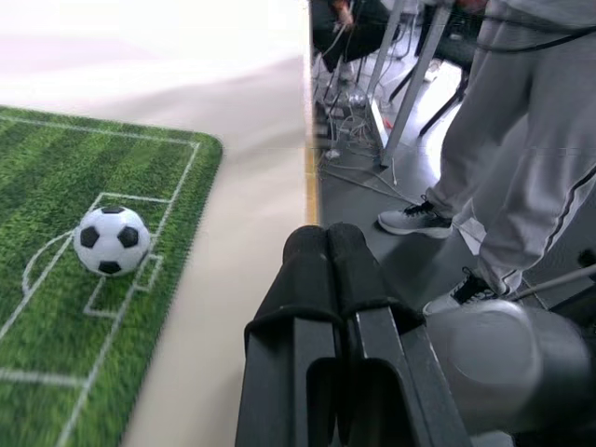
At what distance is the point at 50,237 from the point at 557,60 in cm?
88.8

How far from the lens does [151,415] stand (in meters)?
0.097

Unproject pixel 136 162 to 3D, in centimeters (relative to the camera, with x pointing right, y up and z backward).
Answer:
(-8.0, 3.1, -18.2)

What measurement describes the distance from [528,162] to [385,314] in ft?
3.093

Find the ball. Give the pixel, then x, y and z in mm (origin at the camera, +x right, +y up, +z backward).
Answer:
[110,240], at (-61, -5, -119)

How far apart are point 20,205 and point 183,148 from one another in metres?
0.078

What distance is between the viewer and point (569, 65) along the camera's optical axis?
2.270 feet

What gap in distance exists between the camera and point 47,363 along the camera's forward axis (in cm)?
10.4

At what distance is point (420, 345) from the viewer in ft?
0.212

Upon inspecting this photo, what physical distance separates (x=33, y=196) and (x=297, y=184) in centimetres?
11.7

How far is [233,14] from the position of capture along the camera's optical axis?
421 millimetres

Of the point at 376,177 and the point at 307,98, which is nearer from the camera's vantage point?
the point at 307,98

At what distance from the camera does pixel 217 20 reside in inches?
15.68

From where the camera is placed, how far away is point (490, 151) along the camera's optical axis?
98.0cm

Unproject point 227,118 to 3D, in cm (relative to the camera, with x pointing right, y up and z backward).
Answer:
(-4.4, 6.6, -22.9)

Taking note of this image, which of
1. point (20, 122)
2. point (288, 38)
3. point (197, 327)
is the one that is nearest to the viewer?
point (197, 327)

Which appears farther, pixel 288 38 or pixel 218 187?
pixel 288 38

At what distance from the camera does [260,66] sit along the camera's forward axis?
30.6cm
